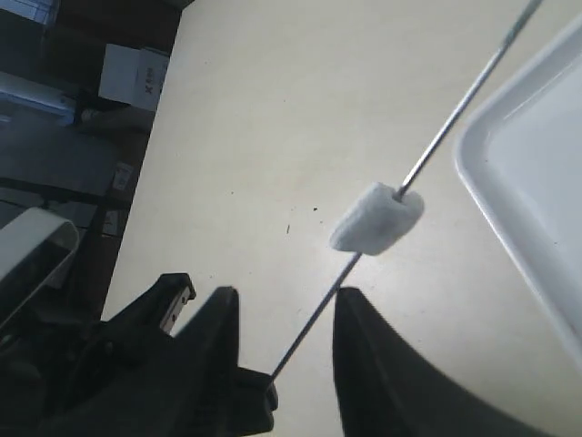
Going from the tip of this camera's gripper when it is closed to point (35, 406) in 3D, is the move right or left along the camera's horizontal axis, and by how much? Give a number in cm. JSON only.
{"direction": "left", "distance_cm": 10.2}

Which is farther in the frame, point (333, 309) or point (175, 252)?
point (175, 252)

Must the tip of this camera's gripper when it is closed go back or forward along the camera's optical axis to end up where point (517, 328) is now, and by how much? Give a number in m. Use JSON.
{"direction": "forward", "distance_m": 0.126}

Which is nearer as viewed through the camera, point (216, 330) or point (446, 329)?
point (216, 330)

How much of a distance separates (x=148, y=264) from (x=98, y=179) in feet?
4.342

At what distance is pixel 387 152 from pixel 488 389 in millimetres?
181

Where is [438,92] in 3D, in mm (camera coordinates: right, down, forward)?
(110, -79, 331)

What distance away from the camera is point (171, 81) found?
88.6 cm

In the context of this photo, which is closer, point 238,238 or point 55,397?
point 55,397

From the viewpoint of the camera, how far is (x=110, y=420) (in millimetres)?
61

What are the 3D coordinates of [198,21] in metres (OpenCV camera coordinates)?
(-0.168, -0.330, 0.836)

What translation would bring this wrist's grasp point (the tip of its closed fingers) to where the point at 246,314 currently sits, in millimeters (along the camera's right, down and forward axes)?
(-43, 87, 344)

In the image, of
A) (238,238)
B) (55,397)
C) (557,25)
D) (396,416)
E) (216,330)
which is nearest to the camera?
(396,416)

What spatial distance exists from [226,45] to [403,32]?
382mm

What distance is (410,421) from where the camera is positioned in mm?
63

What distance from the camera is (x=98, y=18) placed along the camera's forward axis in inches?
65.95

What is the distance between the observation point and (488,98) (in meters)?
0.286

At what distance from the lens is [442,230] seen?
0.982ft

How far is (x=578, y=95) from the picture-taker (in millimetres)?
248

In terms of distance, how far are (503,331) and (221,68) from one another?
1.839 feet

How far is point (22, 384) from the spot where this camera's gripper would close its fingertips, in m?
0.135

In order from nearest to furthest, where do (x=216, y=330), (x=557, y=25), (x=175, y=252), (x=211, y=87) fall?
(x=216, y=330) < (x=557, y=25) < (x=175, y=252) < (x=211, y=87)

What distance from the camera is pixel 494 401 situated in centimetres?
24.7

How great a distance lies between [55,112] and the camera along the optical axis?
79.23 inches

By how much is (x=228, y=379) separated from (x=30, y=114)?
2.152 meters

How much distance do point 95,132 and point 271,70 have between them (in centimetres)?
158.4

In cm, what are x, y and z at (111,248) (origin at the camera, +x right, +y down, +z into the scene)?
(-70.0, 19.1, 177.2)
